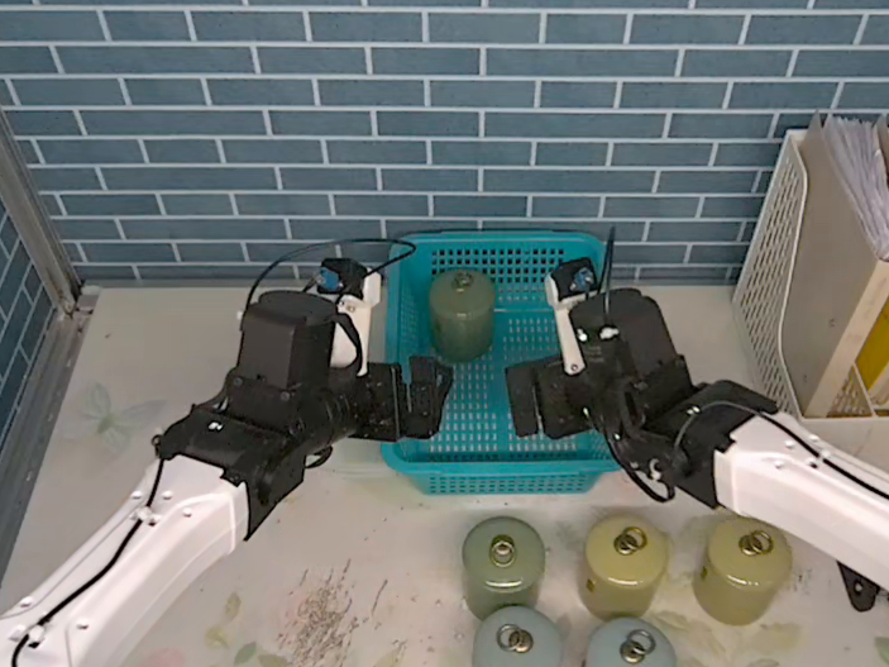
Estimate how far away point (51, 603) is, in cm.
48.0
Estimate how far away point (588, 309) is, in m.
0.703
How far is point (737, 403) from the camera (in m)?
0.650
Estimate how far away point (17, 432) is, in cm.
114.8
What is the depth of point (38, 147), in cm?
110.9
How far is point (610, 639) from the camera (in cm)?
84.1
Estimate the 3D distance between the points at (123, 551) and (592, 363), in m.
0.349
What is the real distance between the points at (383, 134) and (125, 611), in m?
0.731
